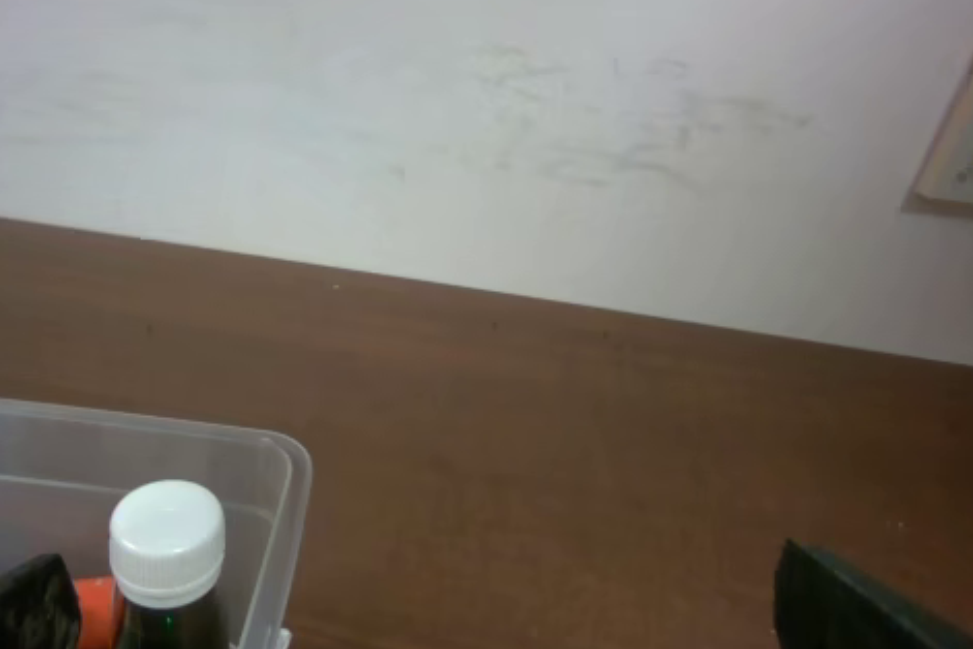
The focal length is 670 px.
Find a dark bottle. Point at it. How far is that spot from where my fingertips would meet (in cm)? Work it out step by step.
Where the fingertips would meet: pixel (397, 591), depth ≈ 9.5 cm
Dark bottle: pixel (168, 523), depth ≈ 17.8 cm
Forward = object depth - fingertip depth = 17.8 - 9.5 = 8.3 cm
Right of the fingertips ≈ -6.1 cm
Down from the fingertips ≈ 1.3 cm
Total distance = √(forward² + right² + down²) = √(8.3² + (-6.1)² + 1.3²) = 10.4 cm
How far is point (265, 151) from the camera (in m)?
0.598
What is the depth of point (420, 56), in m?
0.545
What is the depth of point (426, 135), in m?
0.572
